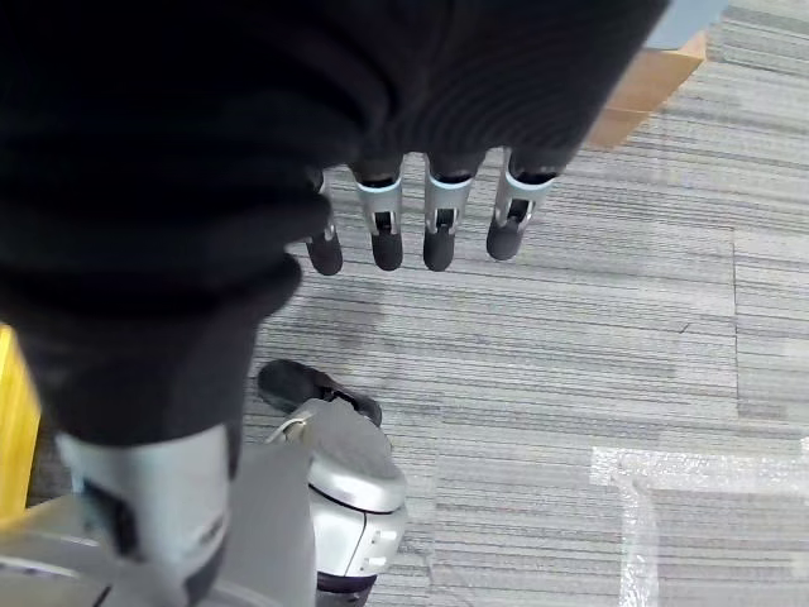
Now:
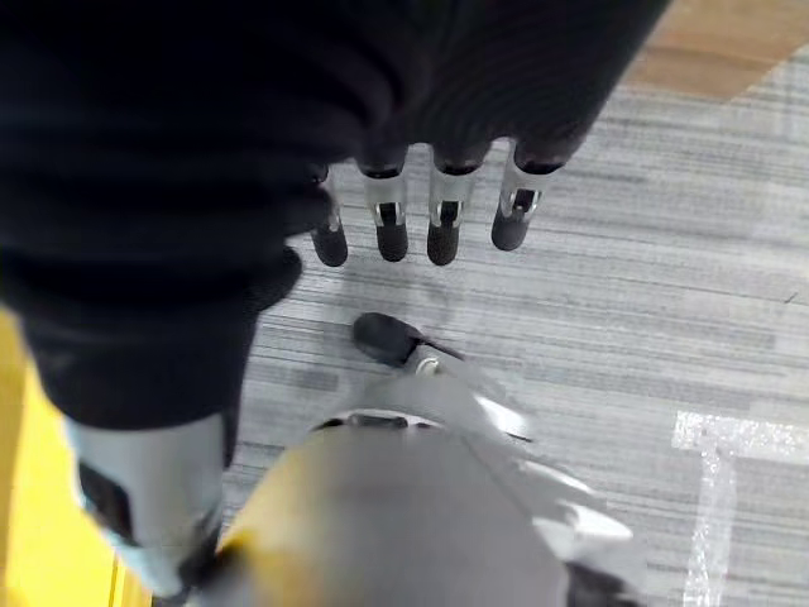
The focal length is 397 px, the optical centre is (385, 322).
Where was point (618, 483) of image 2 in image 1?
[543, 527]
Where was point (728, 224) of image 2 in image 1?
[620, 262]
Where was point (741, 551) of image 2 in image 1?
[669, 589]
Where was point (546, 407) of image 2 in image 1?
[466, 451]
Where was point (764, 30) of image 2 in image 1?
[634, 84]
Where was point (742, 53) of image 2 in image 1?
[617, 106]
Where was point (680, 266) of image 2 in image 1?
[581, 302]
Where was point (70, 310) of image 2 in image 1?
on the gripper
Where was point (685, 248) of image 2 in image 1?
[584, 286]
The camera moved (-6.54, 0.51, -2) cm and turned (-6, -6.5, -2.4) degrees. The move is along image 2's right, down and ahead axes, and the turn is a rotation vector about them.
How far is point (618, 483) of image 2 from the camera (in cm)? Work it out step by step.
Match in image 1: (543, 527)
Lens distortion: small
Without the rotation = (543, 527) rotated by (6, 6.5, 2.4) degrees = (580, 493)
Shift in x = 580 - 618 = -38 px
Pixels from centre = 580 - 385 = 195 px
Depth = (focal length * move right - pixels from centre * move ahead) / shift = (397 * (-6.54) - 195 * (-2)) / (-38) = (-2596.38 - (-390)) / (-38) = -2206.38 / (-38) = 58.1 cm
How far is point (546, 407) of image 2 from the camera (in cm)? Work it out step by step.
Match in image 1: (466, 451)
Lens distortion: small
Without the rotation = (466, 451) rotated by (6, 6.5, 2.4) degrees = (506, 414)
Shift in x = 506 - 546 = -40 px
Pixels from centre = 506 - 385 = 121 px
Depth = (focal length * move right - pixels from centre * move ahead) / shift = (397 * (-6.54) - 121 * (-2)) / (-40) = (-2596.38 - (-242)) / (-40) = -2354.38 / (-40) = 58.9 cm
